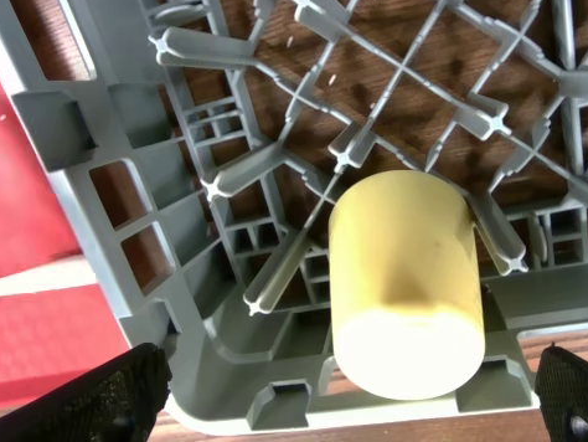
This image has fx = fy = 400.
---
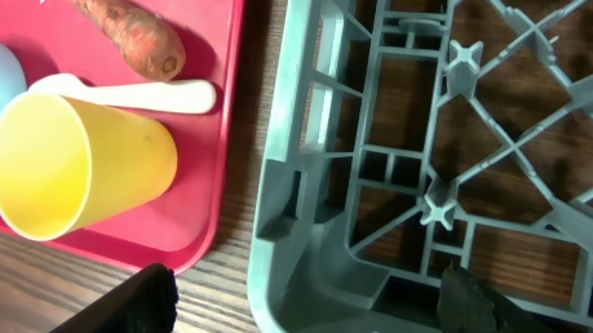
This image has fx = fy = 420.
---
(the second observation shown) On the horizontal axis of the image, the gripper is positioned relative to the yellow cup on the right.
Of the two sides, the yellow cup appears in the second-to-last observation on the right.
